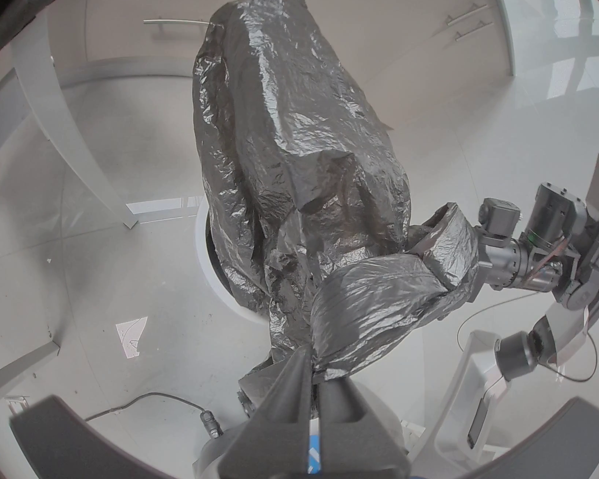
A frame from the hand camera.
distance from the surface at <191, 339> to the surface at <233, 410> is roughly 21.0 cm
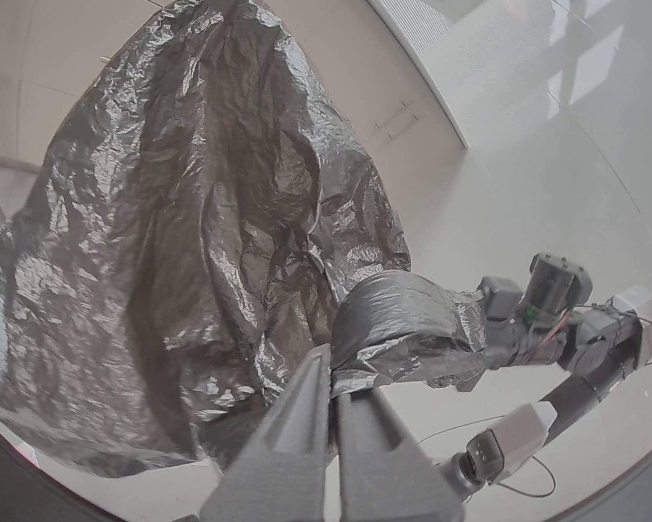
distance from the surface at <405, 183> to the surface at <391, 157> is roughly 23.3 cm
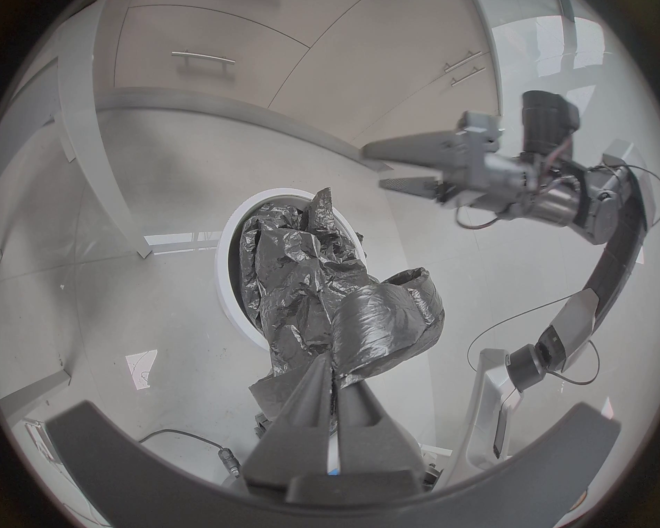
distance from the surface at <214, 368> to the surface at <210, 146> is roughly 58.0 cm
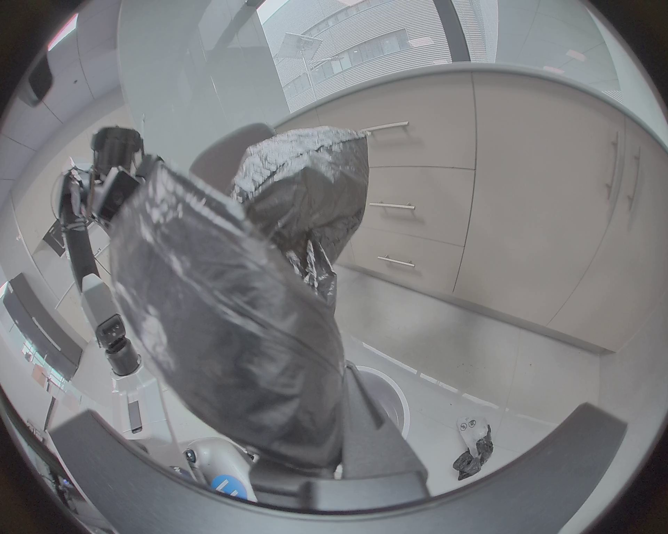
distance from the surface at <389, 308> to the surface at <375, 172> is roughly 55.4 cm
